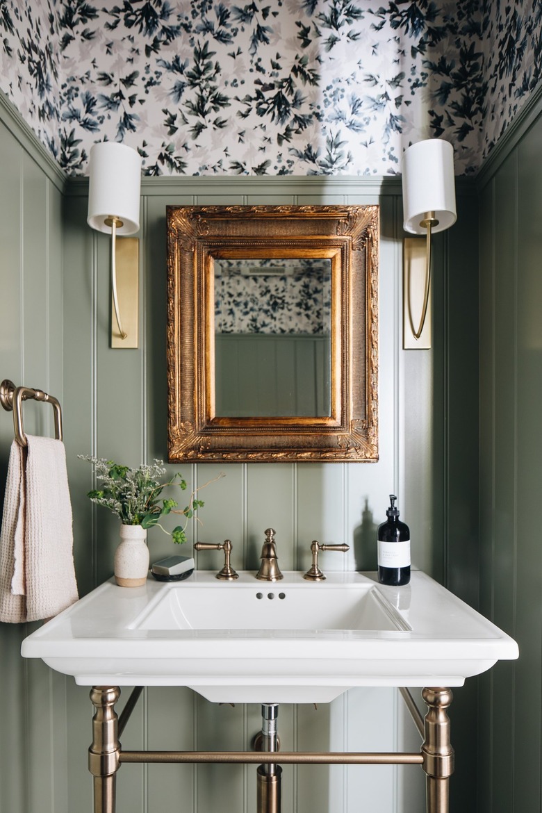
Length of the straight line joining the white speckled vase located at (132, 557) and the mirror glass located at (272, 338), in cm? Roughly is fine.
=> 60
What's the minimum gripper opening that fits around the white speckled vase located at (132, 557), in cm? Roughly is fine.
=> 7
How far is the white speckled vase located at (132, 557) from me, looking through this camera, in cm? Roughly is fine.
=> 167
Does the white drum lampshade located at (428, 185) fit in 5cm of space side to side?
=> no
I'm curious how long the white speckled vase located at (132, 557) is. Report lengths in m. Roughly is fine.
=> 0.13
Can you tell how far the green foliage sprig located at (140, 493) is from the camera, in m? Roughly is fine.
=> 1.70
